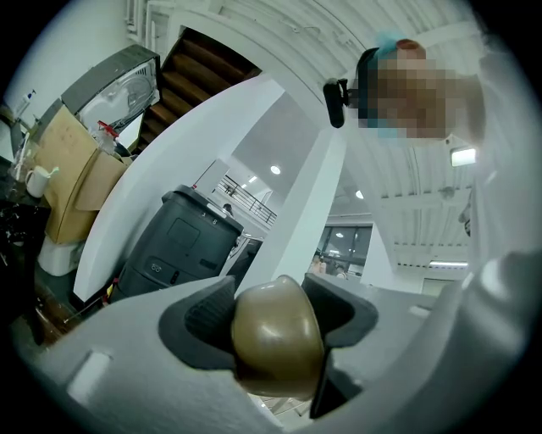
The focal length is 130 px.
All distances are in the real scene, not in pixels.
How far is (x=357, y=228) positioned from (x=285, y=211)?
21.077 feet

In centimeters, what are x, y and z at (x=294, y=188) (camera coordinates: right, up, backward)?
(17.4, 19.7, -91.9)

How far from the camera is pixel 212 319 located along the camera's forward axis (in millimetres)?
58

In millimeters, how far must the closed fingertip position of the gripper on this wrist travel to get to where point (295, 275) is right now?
581

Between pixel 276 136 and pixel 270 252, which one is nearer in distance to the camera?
pixel 270 252

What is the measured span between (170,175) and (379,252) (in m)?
6.071

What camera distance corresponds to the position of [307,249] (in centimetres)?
67.1

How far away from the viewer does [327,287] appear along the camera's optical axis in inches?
2.60

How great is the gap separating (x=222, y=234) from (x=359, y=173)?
1748 millimetres

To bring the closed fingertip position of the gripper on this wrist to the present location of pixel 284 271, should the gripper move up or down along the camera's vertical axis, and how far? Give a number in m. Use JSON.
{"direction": "down", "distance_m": 0.217}

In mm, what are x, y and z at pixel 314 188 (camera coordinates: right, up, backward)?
(264, 161, -736)

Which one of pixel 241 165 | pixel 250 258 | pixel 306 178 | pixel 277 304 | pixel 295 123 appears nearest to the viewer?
pixel 277 304

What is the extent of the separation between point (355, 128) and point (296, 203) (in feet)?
4.570

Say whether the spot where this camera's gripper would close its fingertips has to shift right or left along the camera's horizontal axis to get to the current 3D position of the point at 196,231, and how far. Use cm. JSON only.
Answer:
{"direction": "left", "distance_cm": 43.0}

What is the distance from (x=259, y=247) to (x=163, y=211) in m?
0.714

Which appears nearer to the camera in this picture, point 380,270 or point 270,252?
point 270,252

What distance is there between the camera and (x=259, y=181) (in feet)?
19.707

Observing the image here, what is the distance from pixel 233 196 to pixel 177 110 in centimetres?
446.7

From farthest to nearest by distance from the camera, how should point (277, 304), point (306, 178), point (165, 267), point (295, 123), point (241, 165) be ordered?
point (241, 165) > point (295, 123) > point (306, 178) > point (165, 267) > point (277, 304)

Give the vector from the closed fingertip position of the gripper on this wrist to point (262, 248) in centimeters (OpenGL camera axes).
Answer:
(-5.4, -15.0, -65.2)

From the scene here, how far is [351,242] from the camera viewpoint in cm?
549.6

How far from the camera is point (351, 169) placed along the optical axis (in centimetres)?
146.1

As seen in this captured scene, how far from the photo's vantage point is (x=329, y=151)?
873 mm

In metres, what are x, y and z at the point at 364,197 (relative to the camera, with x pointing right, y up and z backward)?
(1.470, 0.273, -1.733)

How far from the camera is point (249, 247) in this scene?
3.668 ft

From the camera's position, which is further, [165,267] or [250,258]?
[250,258]

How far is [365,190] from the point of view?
5.296ft
